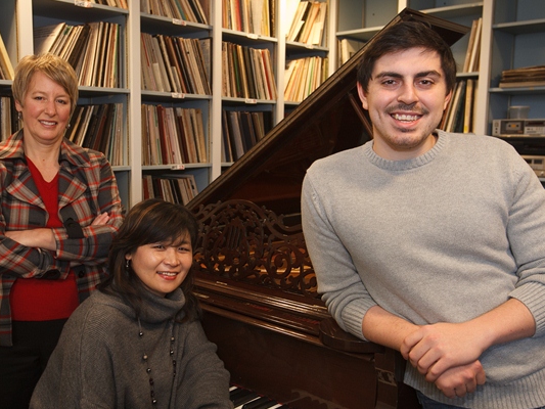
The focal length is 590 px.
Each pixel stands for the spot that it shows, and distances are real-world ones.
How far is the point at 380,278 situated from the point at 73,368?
76 centimetres

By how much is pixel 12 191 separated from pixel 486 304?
1.36m

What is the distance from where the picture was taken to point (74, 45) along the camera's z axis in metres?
2.71

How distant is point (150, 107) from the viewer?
308cm

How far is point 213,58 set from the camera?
3325 millimetres

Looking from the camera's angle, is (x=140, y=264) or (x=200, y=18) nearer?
(x=140, y=264)

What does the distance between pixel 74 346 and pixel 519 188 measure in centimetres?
106

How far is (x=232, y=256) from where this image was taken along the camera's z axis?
1684mm

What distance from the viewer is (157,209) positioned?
157 centimetres

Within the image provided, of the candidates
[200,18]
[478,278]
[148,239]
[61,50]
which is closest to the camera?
[478,278]

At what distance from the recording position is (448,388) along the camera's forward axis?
1134 millimetres

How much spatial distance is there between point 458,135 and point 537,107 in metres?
2.84

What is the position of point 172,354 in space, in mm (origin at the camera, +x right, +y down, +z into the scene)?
(-259, 388, 1522)

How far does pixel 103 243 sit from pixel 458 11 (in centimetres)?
294

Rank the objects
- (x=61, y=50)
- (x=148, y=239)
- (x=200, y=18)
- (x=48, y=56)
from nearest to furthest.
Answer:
(x=148, y=239) < (x=48, y=56) < (x=61, y=50) < (x=200, y=18)

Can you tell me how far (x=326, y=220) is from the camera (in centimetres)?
132

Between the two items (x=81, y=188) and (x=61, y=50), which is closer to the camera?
(x=81, y=188)

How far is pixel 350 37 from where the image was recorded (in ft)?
14.2

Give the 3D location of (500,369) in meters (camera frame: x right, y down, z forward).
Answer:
(0.44, 0.32, 1.18)

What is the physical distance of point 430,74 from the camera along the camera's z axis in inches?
48.7

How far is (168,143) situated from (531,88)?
81.6 inches

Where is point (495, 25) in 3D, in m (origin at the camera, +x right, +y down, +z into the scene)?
(1.31, -1.06, 3.58)
